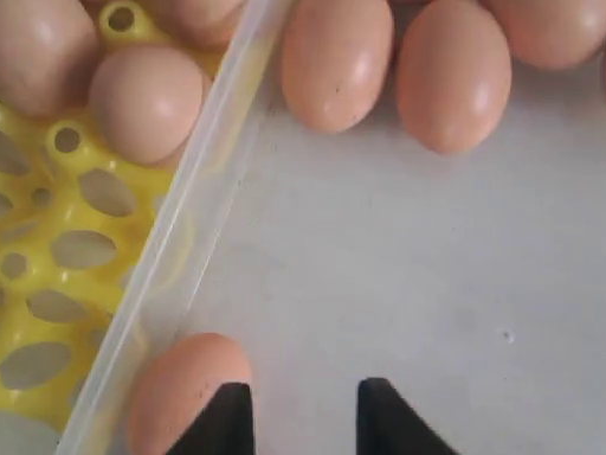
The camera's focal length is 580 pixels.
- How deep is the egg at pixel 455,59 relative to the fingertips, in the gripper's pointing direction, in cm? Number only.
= 12.1
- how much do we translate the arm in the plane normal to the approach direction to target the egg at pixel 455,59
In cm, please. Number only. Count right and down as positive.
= [5.7, -6.8]
